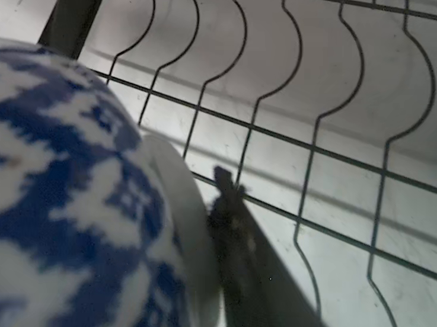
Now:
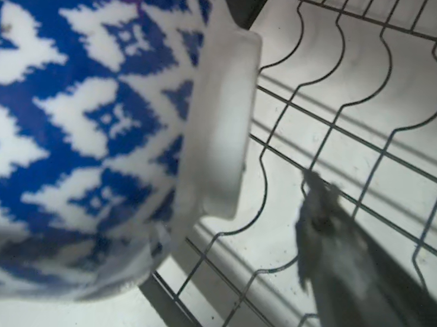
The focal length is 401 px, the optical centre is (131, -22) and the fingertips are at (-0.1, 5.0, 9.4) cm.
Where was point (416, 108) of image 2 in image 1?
[275, 69]
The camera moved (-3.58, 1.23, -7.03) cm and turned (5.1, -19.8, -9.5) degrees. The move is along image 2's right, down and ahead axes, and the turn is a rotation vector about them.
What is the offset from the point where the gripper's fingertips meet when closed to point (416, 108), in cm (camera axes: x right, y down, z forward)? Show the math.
In image 1: (275, 69)
Lens distortion: small
Corrected for the turn = (275, 69) rotated by (-5.1, 19.8, 9.5) degrees = (443, 174)
Shift in y = 174 - 108 = 66 px
Pixels from centre = 174 - (-22) = 196 px
Depth = (focal length * move down - pixels from centre * move ahead) / shift = (401 * 1.23 - 196 * (-7.03)) / 66 = (493.23 - (-1377.88)) / 66 = 1871.11 / 66 = 28.4 cm
Right of the camera ≈ 20.3 cm
Down from the camera ≈ 8.6 cm
From the fingertips = (right, down, depth) - fingertips = (20.3, 8.6, 28.4) - (-0.1, 5.0, 9.4) = (20.4, 3.6, 19.0) cm
If I closed now, would that point be between the fingertips? no
